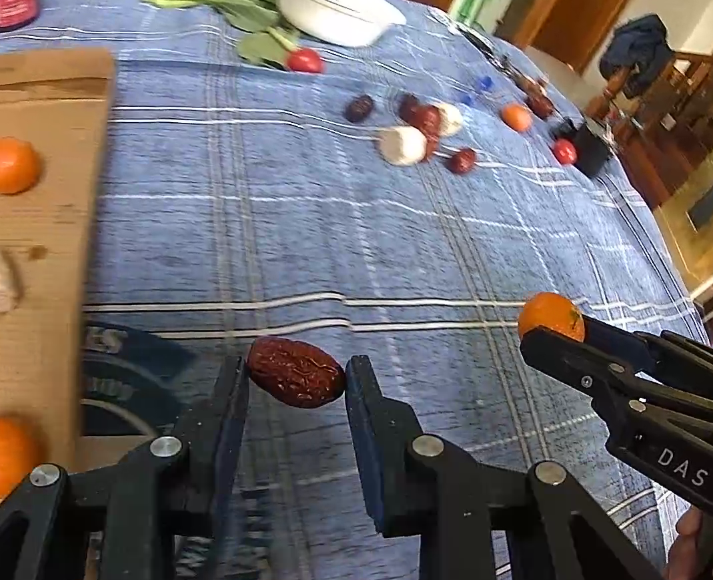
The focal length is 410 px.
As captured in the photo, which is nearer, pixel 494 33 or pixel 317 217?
pixel 317 217

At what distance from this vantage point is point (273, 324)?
0.628 feet

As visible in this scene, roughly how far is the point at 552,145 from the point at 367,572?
0.481 meters

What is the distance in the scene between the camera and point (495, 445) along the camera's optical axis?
7.94 inches

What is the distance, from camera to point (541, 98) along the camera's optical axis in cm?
47.9

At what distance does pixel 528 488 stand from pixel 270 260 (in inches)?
6.65

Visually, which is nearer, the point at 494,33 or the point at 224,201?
the point at 224,201

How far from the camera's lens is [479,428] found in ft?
0.670

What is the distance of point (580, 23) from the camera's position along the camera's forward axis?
11.340 feet

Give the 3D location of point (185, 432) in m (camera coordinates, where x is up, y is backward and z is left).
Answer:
(-0.032, -0.081, 0.037)

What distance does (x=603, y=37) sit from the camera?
3.500 metres

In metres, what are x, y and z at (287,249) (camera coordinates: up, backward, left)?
(0.022, -0.217, 0.037)

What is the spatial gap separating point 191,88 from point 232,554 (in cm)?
29.8

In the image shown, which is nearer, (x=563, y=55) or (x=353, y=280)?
(x=353, y=280)

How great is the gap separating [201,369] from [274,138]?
16.5 centimetres

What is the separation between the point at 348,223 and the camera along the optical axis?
0.245 m

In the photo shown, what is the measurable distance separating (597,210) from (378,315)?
30.8cm

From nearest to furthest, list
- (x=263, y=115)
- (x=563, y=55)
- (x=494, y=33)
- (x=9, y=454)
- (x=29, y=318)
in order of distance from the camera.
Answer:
(x=9, y=454)
(x=29, y=318)
(x=263, y=115)
(x=494, y=33)
(x=563, y=55)

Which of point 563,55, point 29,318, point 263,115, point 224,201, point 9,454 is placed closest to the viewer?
point 9,454

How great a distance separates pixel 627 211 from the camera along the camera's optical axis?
422 millimetres

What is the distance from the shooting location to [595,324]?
0.183 meters

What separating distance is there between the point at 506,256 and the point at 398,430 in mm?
231

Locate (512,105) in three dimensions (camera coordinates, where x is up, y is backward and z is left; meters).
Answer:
(0.204, -0.412, -0.185)
